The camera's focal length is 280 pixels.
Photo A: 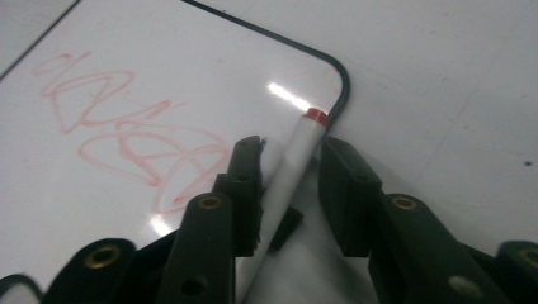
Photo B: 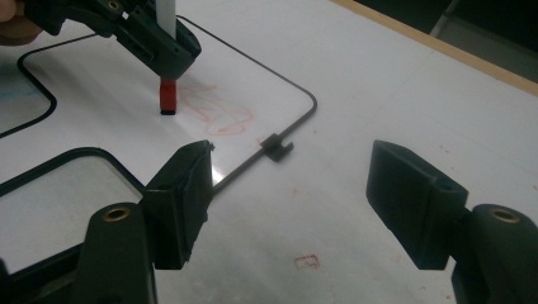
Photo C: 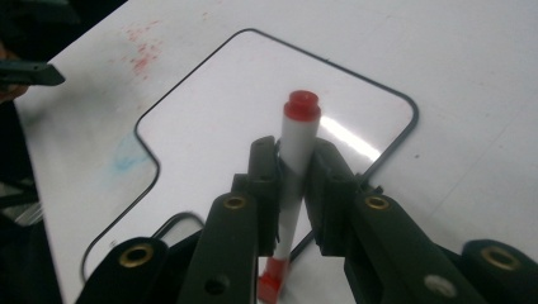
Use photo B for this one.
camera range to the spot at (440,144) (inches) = 9.5
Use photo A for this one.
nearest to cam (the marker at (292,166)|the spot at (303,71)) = marker at (292,166)
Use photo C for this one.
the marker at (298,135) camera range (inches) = 3.4
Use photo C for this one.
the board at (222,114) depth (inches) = 9.3
